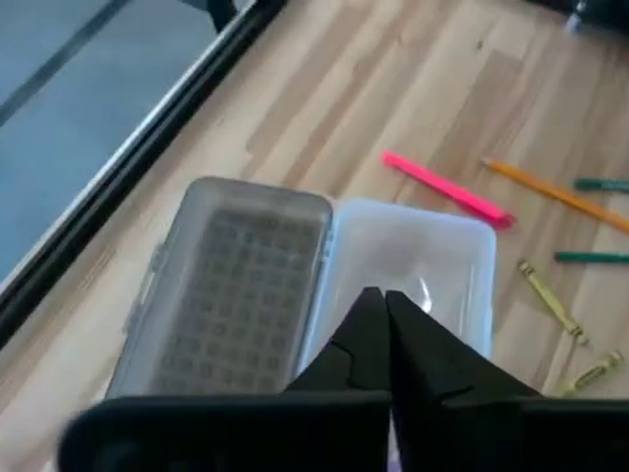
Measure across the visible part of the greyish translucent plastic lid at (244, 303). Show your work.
Real size ≈ 13.3 cm
Opposite edges: (147, 280), (307, 318)
Apparent size = √((307 - 147)² + (318 - 280)²) = 164 px
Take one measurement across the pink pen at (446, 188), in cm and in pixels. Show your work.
Real size ≈ 13.6 cm
Opposite edges: (384, 152), (510, 225)
Apparent size = √((510 - 384)² + (225 - 152)²) = 146 px
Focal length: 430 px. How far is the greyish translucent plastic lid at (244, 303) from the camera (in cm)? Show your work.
Depth = focal length × real size / apparent size = 430 × 13.3 / 164 = 34.9 cm
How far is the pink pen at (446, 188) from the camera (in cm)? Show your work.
Depth = focal length × real size / apparent size = 430 × 13.6 / 146 = 40.1 cm
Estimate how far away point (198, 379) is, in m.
0.34
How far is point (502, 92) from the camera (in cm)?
43.8
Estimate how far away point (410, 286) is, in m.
0.36
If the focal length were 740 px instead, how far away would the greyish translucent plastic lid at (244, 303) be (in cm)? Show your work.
Depth = focal length × real size / apparent size = 740 × 13.3 / 164 = 60.0 cm
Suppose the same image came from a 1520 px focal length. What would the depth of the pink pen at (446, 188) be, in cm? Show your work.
Depth = focal length × real size / apparent size = 1520 × 13.6 / 146 = 141.6 cm
